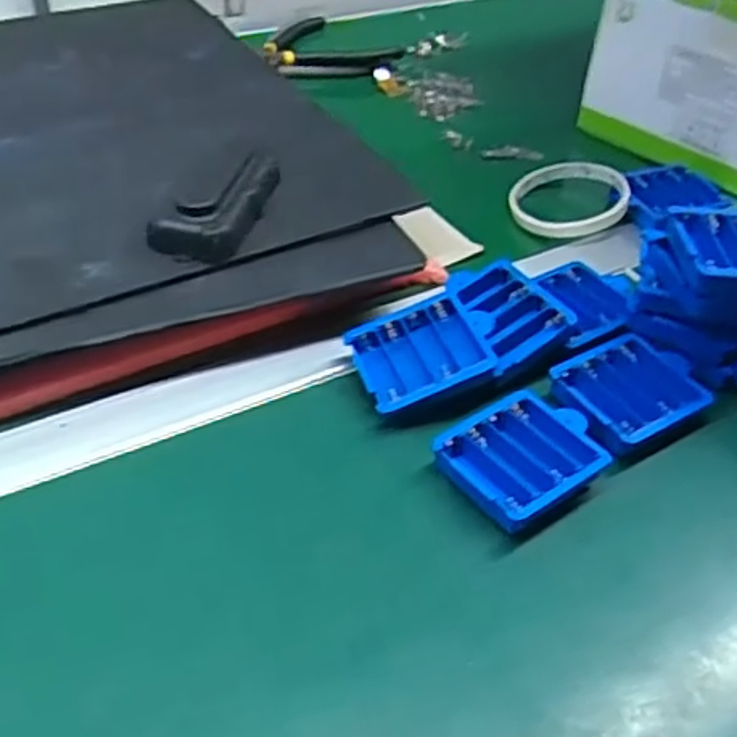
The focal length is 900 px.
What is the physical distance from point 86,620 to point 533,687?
20.1 cm

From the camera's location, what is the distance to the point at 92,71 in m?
0.647

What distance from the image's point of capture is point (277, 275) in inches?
21.02

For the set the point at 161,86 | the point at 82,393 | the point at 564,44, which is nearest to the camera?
the point at 82,393

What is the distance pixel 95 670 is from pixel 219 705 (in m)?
0.056

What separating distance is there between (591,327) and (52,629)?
336 millimetres

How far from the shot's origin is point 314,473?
47.3 centimetres

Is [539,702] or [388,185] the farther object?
[388,185]

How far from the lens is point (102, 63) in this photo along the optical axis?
65.3 centimetres

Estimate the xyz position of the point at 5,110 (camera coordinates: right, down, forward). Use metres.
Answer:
(-0.244, -0.174, 0.617)

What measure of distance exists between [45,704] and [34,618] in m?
0.038

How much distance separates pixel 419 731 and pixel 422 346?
0.682ft

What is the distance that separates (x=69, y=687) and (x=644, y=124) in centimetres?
57.1

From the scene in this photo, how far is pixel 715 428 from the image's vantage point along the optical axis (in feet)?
1.660

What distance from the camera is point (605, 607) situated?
1.393 ft

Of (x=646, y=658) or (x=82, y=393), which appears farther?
(x=82, y=393)

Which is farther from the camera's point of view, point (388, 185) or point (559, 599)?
point (388, 185)

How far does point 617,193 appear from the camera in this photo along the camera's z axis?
0.649m

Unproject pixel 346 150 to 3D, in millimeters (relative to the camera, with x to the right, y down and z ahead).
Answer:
(-14, -137, 569)

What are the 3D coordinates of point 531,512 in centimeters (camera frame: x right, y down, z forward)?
(7.8, 6.9, 43.0)

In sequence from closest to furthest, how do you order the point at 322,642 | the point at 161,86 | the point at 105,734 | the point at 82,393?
1. the point at 105,734
2. the point at 322,642
3. the point at 82,393
4. the point at 161,86

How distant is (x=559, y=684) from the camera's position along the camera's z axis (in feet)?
1.301

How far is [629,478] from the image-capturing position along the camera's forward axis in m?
0.476
